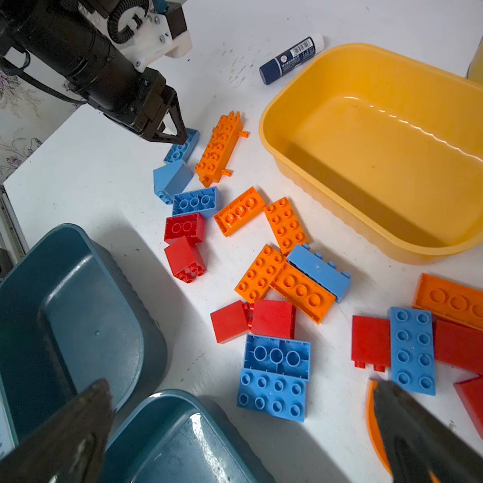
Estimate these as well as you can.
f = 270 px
Query: Is the strip of image to the left of the orange lego at <467, 306> wider than the strip to its right?
Result: Yes
Query: To close the sideways distance to the orange lego at <467, 306>, should the arm shift left or right as seen by the wrist camera?
Result: Right
